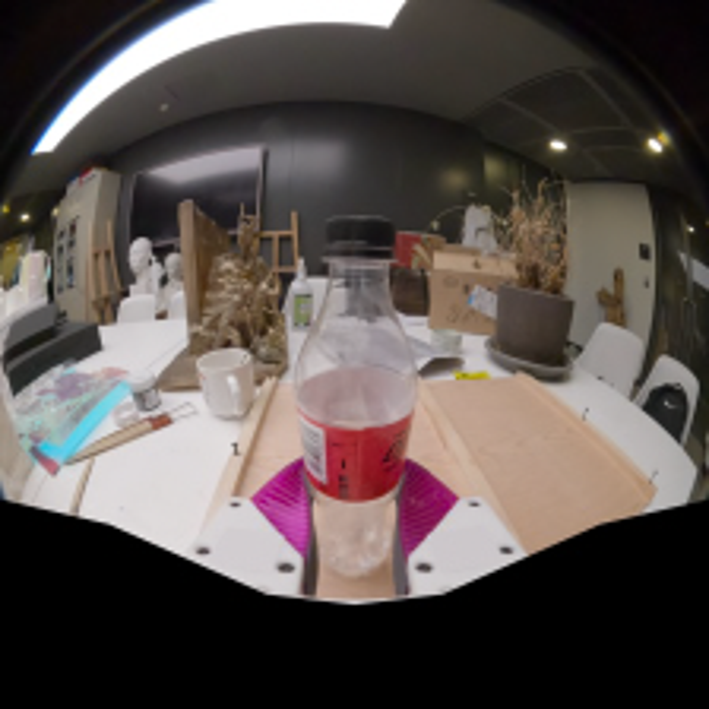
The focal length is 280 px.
The spot at 428,463 and the bottle at 356,397: which of them is farther from the lens? Write "unknown" for anything that's not in the picture.
Answer:
the spot at 428,463
What's the z-distance of the spot at 261,216 from the camera?
Answer:
2.160 m
the camera and the spot at 166,216 less than 3 m apart? Write 1 for yes and 0 for no.
Answer:
1
